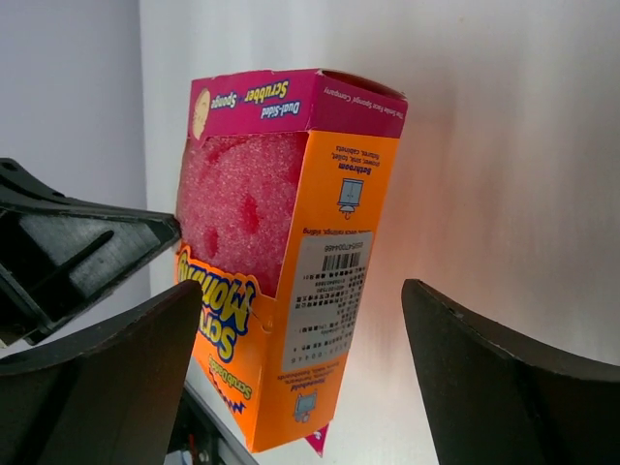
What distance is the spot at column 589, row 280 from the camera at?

13.2 centimeters.

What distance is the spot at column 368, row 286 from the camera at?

22.5 centimeters.

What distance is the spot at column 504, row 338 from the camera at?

8.8 centimeters.

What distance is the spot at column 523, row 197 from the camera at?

14.9 centimeters.

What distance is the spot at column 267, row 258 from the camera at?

12.9 centimeters.

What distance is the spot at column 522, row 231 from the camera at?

15.0 centimeters.

